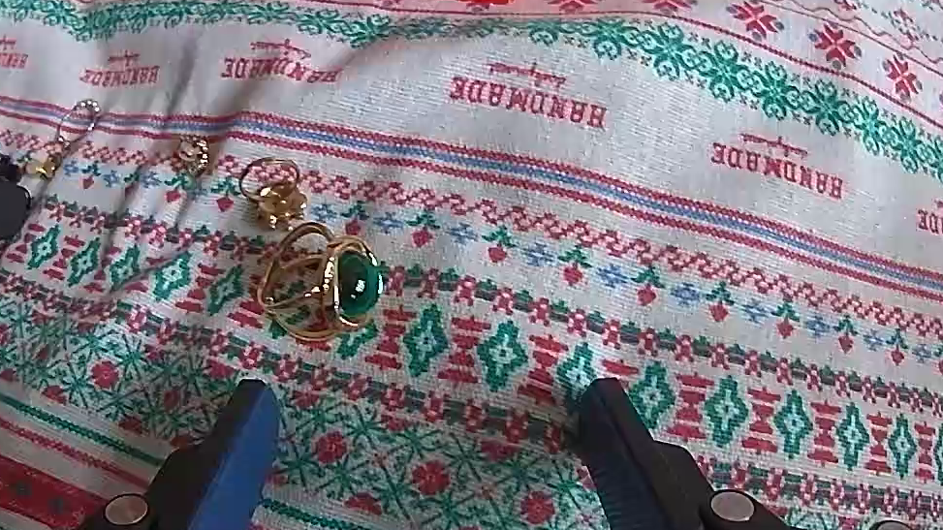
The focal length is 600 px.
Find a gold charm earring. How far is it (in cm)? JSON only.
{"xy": [269, 190], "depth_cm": 15.7}
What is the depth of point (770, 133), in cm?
14.4
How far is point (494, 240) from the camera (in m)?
0.145
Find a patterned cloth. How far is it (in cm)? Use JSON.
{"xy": [825, 138], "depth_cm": 14.0}
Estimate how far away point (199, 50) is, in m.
0.172
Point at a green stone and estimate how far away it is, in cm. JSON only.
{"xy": [356, 272], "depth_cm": 13.6}
